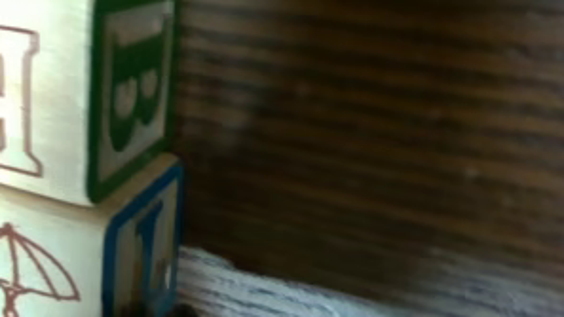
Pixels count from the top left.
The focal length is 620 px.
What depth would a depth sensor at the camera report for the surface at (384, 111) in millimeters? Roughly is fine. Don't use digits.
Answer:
Ninety-seven millimetres.
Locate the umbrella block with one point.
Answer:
(19, 270)
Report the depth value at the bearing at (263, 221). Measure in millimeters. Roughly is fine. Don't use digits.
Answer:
Not in frame.
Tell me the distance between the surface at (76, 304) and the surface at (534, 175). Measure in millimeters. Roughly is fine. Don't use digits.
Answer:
Sixty-six millimetres.
